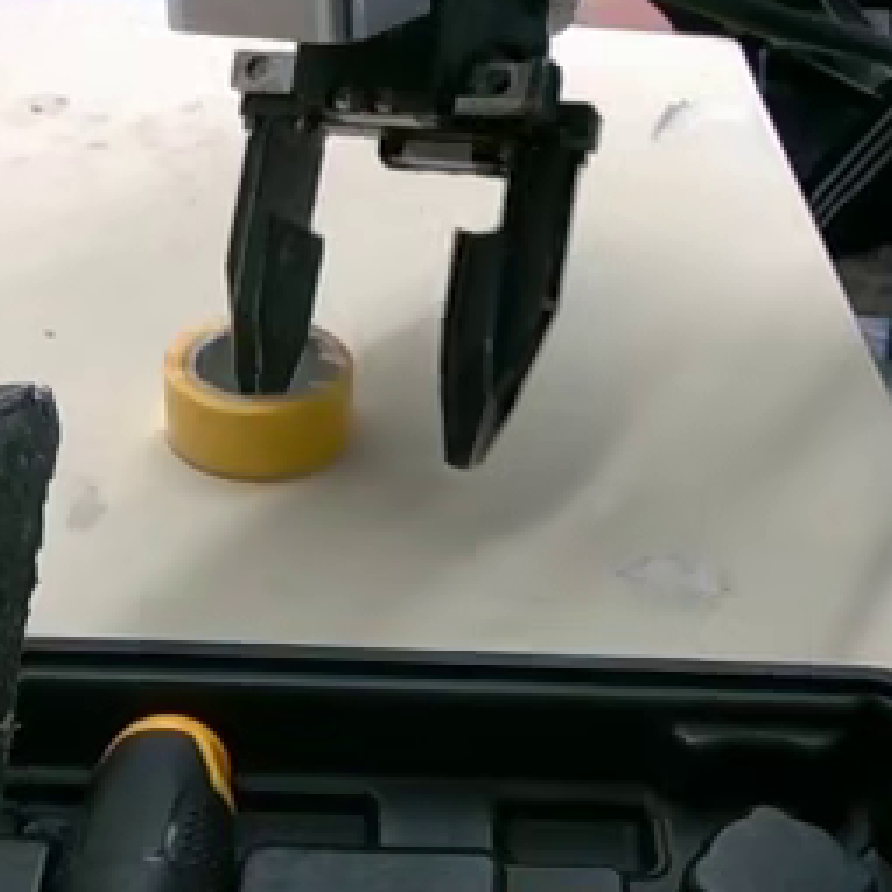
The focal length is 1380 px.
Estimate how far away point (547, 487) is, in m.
0.35
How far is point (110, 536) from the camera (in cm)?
32.1
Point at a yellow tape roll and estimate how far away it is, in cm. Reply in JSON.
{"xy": [232, 435], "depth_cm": 33.7}
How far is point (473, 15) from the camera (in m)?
0.29
